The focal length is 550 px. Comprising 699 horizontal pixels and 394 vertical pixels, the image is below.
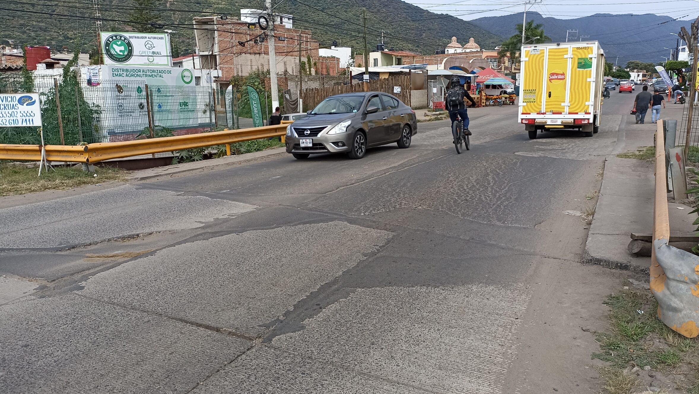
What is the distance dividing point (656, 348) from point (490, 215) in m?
3.90

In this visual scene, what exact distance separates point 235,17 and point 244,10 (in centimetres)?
1304

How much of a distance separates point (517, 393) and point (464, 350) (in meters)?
0.59

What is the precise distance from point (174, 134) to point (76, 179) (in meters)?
6.41

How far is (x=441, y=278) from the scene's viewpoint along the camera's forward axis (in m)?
5.27

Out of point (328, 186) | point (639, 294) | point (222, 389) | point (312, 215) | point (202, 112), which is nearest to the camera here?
point (222, 389)

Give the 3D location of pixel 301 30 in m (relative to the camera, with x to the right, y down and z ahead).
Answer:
(-5.01, -17.52, 57.74)

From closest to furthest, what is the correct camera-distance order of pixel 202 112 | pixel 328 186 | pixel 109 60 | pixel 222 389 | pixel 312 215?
pixel 222 389 → pixel 312 215 → pixel 328 186 → pixel 202 112 → pixel 109 60

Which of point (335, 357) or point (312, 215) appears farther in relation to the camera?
point (312, 215)

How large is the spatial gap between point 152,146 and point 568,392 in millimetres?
11938

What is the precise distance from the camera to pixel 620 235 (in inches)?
248

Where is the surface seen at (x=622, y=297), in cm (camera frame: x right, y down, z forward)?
(233, 86, 464)

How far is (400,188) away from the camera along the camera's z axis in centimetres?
937

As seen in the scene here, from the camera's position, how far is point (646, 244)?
17.8 feet

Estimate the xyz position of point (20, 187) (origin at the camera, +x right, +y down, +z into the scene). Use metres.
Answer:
(-6.32, -0.18, 10.58)

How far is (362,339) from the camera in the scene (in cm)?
402

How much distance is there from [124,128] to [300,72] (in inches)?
875

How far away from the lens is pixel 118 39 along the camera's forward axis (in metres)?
24.4

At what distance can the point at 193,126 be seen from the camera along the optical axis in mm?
18395

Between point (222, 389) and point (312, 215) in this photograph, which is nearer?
point (222, 389)

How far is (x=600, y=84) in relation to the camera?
1761 centimetres

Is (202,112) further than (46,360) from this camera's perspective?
Yes

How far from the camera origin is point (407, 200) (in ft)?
27.9
